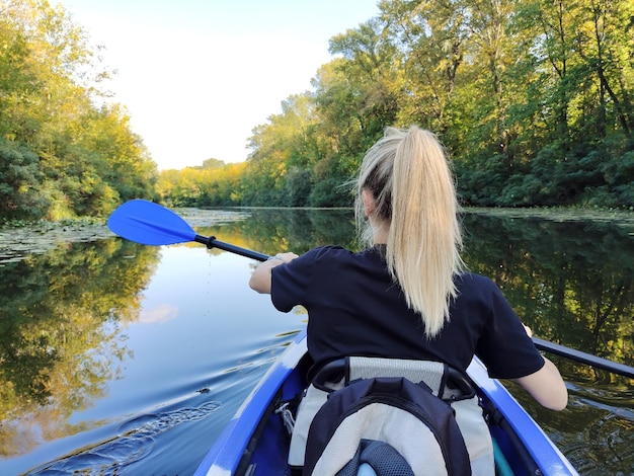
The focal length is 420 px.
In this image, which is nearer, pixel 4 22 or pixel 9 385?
pixel 9 385

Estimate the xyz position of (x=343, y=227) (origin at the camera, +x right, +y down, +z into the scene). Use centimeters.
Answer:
(81, -32, 1263)

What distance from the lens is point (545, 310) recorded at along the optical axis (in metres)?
3.88

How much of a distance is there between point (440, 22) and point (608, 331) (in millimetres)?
20562

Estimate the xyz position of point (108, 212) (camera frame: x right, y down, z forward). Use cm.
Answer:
(-1047, -130, 2109)

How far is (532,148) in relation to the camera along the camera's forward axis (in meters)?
18.8

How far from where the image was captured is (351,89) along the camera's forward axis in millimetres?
28656

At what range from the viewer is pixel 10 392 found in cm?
262

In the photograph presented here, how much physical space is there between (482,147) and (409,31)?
7.71m

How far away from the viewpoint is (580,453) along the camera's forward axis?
1.93 m

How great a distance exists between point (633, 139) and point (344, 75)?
19824mm

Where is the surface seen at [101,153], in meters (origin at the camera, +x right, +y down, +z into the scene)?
(-13.07, -5.14, 25.47)

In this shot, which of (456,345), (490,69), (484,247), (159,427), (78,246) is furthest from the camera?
(490,69)

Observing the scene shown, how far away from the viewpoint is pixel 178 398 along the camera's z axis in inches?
103

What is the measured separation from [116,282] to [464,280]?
223 inches

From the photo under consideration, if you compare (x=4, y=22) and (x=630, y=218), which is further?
(x=4, y=22)

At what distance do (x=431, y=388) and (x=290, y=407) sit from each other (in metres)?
0.89

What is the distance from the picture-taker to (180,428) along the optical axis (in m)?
2.25

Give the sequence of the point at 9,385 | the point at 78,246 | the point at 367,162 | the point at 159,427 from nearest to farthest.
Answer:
the point at 367,162 < the point at 159,427 < the point at 9,385 < the point at 78,246

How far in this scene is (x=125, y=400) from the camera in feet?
8.42

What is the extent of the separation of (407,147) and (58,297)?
198 inches

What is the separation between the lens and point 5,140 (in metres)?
13.1

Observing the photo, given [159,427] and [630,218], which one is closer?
[159,427]
